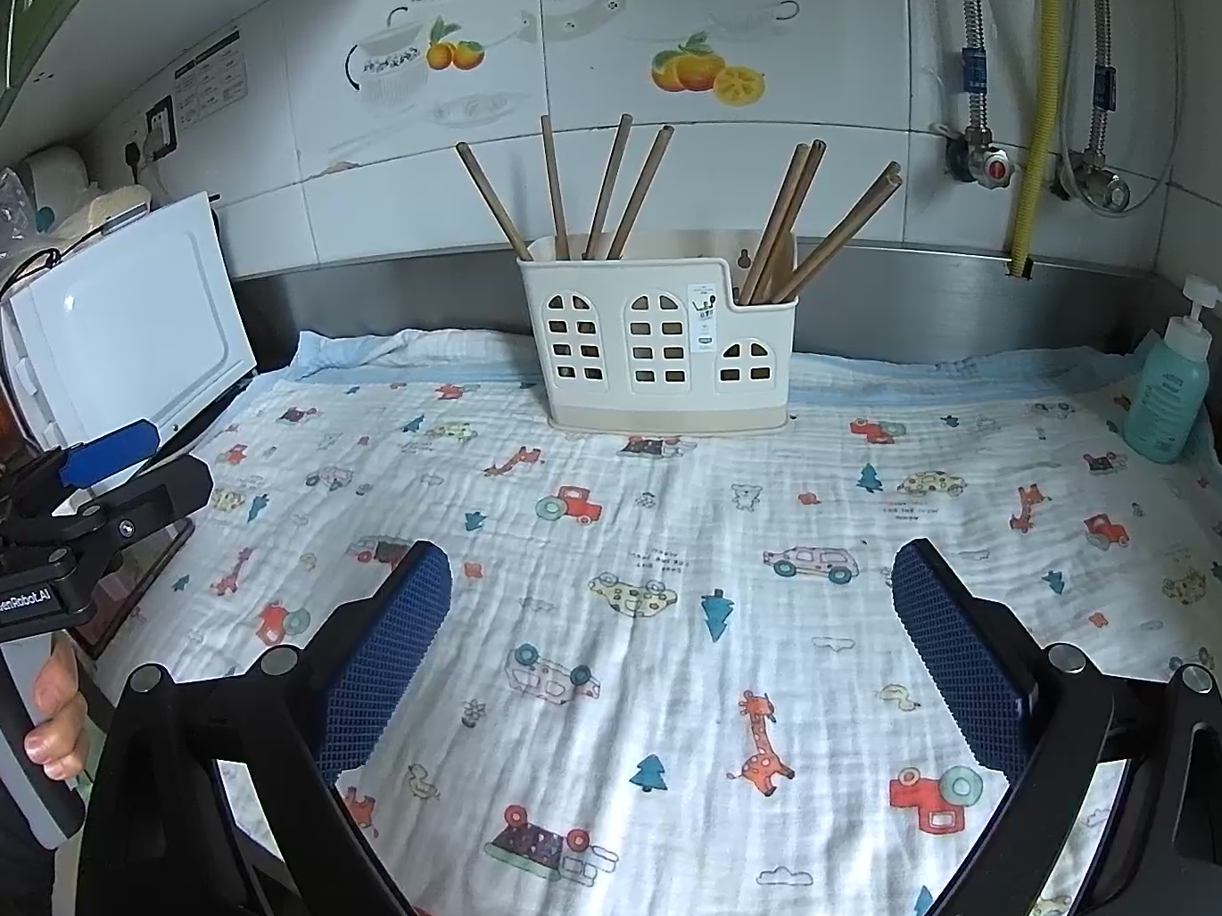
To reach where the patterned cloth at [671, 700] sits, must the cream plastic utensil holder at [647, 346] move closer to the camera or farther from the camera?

closer

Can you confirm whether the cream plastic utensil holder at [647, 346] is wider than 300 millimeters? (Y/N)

N

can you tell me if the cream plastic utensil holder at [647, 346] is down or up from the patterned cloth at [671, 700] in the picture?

up

